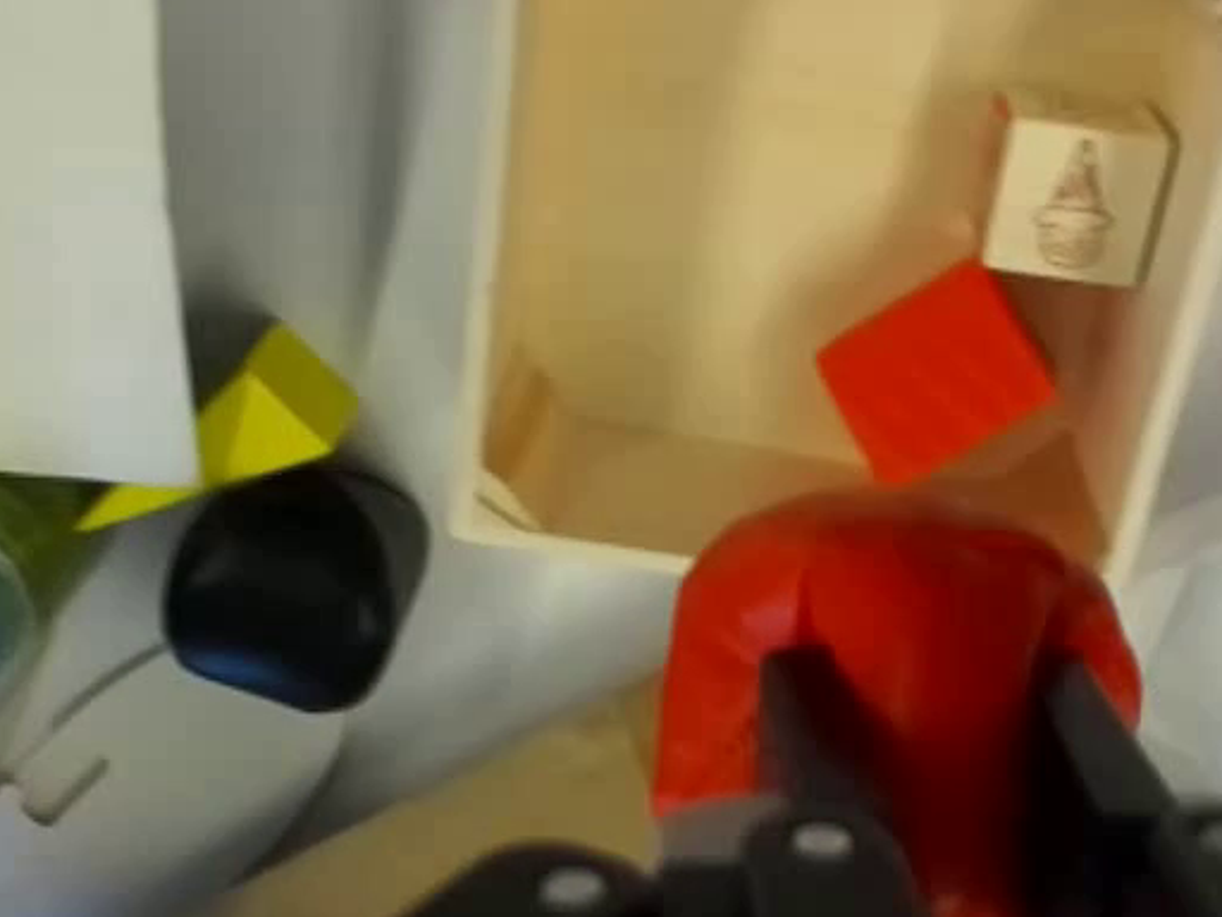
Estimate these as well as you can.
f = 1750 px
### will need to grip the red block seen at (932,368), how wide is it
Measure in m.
0.040 m

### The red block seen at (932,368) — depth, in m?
0.352 m

